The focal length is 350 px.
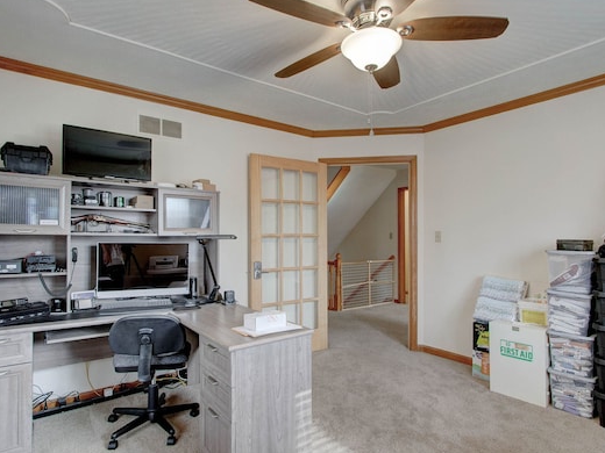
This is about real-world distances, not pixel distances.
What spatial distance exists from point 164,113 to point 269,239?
1631mm

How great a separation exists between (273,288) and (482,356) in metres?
2.15

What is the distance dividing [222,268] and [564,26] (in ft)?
10.6

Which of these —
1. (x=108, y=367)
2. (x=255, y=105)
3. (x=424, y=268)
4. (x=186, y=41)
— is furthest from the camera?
(x=424, y=268)

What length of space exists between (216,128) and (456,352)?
3.46m

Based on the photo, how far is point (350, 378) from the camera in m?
3.27

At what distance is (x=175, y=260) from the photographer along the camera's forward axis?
9.60ft

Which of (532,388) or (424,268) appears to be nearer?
(532,388)

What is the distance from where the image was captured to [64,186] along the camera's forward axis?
2457 mm

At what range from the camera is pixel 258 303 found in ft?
11.9

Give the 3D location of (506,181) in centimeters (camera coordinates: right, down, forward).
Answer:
(199, -43, 340)

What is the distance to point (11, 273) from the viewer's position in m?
2.30

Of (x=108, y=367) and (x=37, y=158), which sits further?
(x=108, y=367)

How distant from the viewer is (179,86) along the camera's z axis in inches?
119

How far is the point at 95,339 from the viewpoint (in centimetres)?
278

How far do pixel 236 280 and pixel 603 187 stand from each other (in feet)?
10.8

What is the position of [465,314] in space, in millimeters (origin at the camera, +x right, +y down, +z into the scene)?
(1733, 933, 3693)

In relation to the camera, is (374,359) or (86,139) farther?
(374,359)

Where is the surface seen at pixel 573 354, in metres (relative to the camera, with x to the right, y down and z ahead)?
(2.03, 0.97, 2.60)

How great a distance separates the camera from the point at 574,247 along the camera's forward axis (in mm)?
2712

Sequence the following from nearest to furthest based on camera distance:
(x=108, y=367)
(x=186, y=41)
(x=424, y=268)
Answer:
(x=186, y=41) → (x=108, y=367) → (x=424, y=268)

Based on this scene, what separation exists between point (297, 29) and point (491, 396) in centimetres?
316

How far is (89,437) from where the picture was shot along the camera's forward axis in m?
2.31
